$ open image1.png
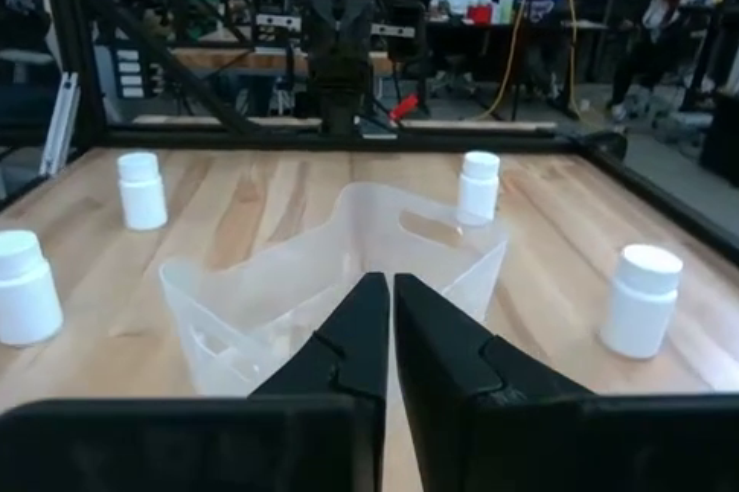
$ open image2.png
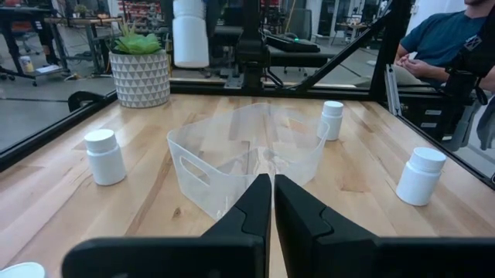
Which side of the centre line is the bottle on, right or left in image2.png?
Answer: Left.
